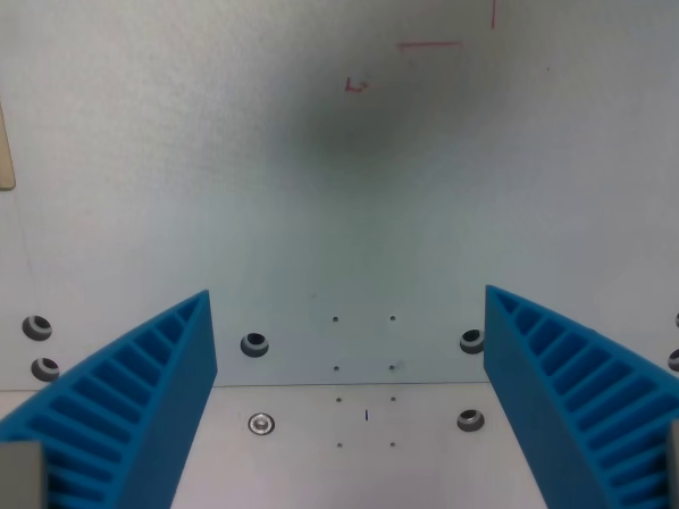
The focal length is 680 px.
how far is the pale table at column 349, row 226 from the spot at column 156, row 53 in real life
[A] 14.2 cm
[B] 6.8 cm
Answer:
[A]
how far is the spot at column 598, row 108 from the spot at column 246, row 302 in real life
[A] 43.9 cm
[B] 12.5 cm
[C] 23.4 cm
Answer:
[C]
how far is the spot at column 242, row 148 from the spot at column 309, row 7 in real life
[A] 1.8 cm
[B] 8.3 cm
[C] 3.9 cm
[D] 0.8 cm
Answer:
[B]
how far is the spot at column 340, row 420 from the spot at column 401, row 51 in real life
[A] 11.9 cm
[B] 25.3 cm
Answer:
[B]
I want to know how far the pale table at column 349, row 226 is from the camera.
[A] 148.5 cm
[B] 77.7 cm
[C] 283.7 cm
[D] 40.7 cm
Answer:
[D]
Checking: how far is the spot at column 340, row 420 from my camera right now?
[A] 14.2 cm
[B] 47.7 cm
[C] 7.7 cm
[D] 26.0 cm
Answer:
[B]
